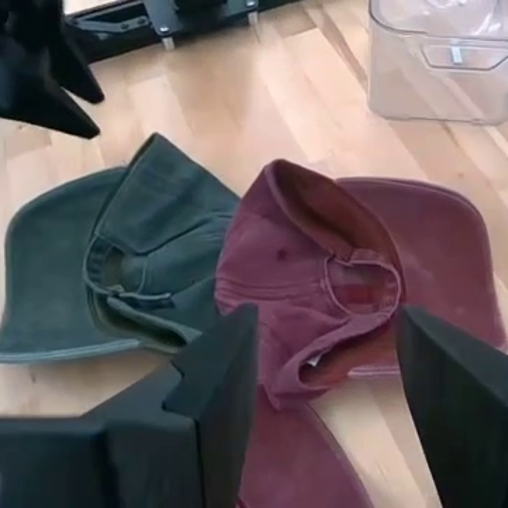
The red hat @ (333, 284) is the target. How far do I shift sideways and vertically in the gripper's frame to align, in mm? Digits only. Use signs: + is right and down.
[24, 100]
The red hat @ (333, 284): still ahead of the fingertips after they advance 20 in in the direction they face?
nope
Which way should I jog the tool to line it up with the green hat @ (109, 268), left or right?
left
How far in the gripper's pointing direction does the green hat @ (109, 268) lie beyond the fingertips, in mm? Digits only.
257
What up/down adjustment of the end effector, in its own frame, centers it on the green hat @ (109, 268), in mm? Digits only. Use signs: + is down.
92
